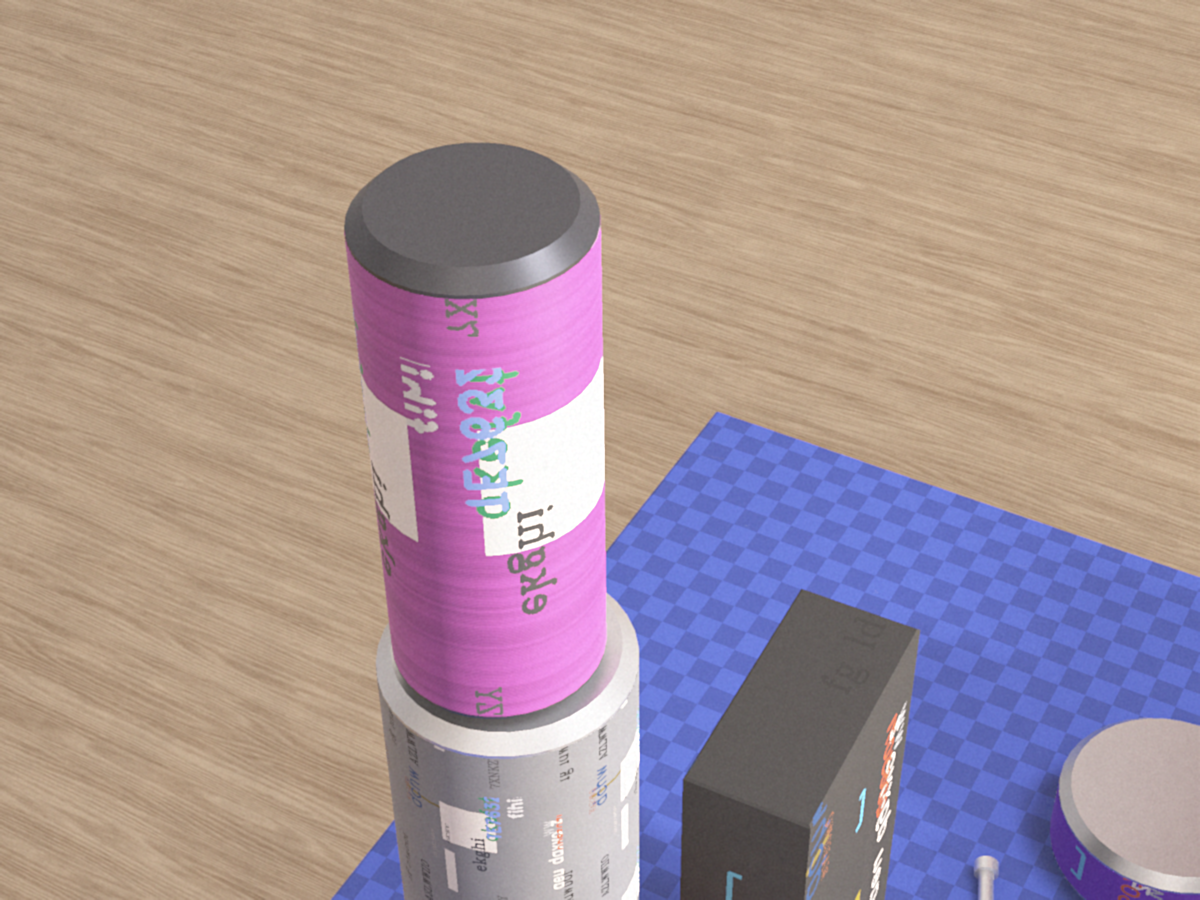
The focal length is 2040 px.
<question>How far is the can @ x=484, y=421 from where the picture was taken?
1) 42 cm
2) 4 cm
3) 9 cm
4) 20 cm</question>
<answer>1)</answer>
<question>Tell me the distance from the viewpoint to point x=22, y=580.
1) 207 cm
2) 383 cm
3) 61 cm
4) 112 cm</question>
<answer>1)</answer>
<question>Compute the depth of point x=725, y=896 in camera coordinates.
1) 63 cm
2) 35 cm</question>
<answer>1)</answer>
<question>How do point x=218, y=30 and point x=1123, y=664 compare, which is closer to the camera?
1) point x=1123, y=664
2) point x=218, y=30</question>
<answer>1)</answer>
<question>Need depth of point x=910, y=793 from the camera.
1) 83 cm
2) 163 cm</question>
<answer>1)</answer>
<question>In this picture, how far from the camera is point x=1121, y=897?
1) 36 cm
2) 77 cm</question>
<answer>2)</answer>
